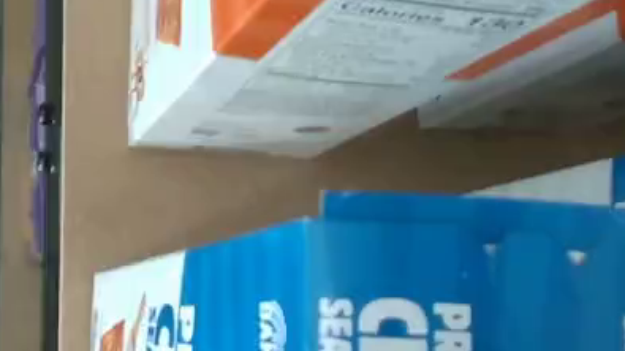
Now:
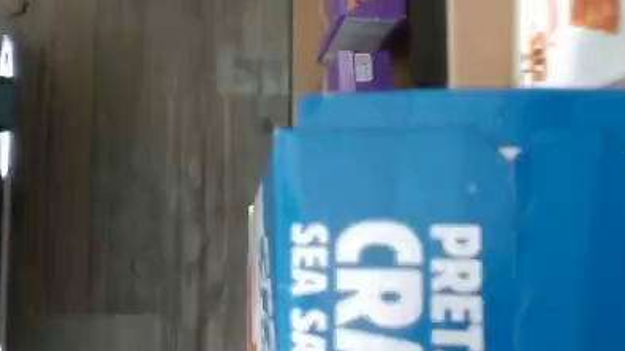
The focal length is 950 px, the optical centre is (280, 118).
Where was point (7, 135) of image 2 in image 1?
out of view
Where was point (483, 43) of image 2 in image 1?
[98, 62]
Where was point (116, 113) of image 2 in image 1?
out of view
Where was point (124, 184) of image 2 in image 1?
out of view
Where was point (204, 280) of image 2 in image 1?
out of view
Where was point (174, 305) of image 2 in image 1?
out of view
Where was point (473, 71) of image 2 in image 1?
[87, 91]
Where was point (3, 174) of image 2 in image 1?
out of view
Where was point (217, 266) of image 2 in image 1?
out of view
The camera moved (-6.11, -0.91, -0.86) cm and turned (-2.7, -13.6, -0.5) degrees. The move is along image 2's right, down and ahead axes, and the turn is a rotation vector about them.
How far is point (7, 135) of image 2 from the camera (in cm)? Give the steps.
Match in image 1: out of view, so can't triangulate
Depth by eye ≈ 75.3 cm
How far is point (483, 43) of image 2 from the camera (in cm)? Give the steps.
Match in image 1: (98, 62)
Lens distortion: small
Corrected for the turn = (98, 62) rotated by (2.7, 13.6, 0.5) degrees = (326, 17)
Shift in x = 326 - 483 = -157 px
Pixels from centre = 326 - 280 = 46 px
Depth = (focal length · move right - pixels from centre · move ahead) / shift = (950 · (-6.11) - 46 · (-0.86)) / (-157) = (-5804.5 - (-39.56)) / (-157) = -5764.94 / (-157) = 36.7 cm
